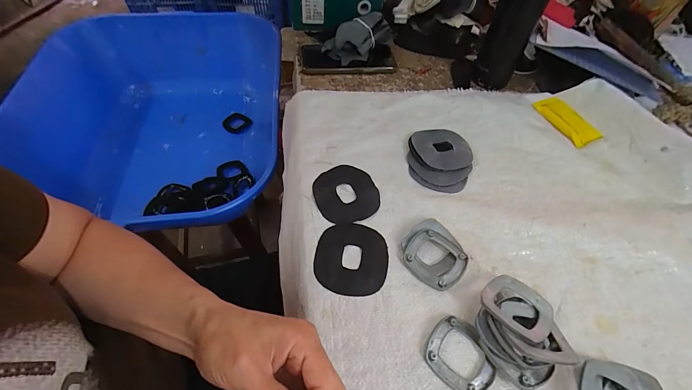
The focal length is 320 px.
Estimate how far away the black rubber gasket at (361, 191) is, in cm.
39.2
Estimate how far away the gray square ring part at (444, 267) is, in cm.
34.8
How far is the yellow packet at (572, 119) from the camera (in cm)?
48.8
